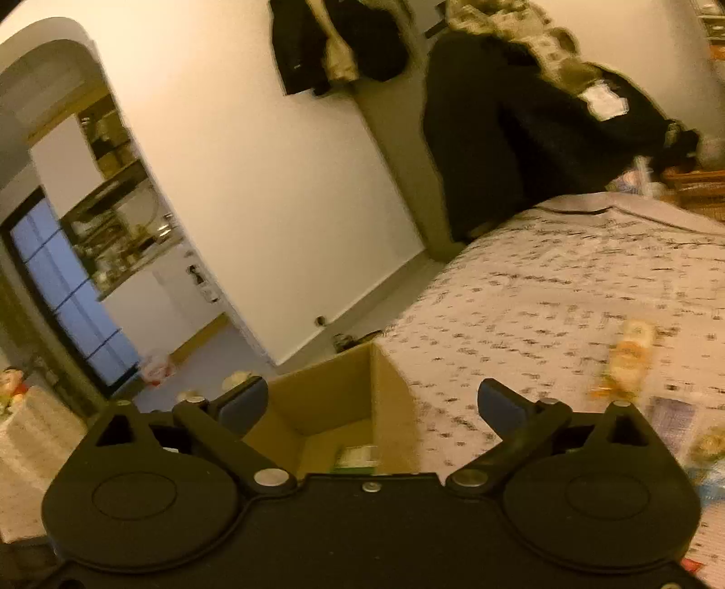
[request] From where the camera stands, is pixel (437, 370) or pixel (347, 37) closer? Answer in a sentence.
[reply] Pixel (437, 370) and pixel (347, 37) differ in depth, and the closer of them is pixel (437, 370).
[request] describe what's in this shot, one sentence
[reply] A tilted view of a home interior with a black gripper in front, an open cardboard box, a patterned cloth with packaged items on it, dark clothes piled behind, and a kitchen seen through an archway.
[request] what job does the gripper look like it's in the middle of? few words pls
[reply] Probably packing or unpacking a cardboard box
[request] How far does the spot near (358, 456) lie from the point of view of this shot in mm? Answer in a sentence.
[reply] Relative to the camera, the spot near (358, 456) sits at a depth of 290 millimeters.
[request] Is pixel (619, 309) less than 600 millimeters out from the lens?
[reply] Yes.
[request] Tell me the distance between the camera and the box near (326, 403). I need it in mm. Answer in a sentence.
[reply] Looking through the camera, the box near (326, 403) is about 357 millimeters away.
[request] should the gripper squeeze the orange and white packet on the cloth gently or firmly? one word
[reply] Gently
